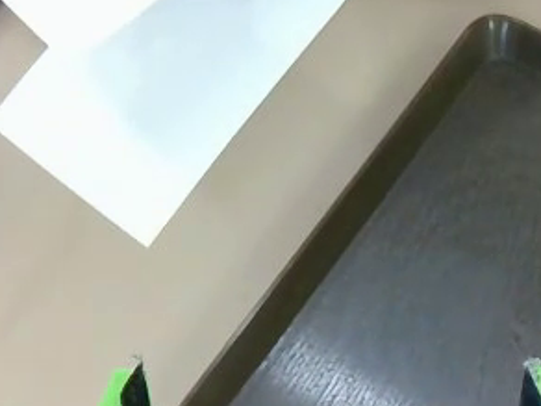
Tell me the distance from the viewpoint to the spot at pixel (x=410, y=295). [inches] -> around 16.9 in
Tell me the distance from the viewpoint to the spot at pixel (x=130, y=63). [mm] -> around 556 mm
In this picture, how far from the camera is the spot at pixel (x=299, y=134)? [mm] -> around 495 mm
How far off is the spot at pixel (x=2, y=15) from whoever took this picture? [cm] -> around 61.9 cm
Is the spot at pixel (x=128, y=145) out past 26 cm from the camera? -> yes
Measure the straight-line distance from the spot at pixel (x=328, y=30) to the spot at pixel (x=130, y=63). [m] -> around 0.171 m
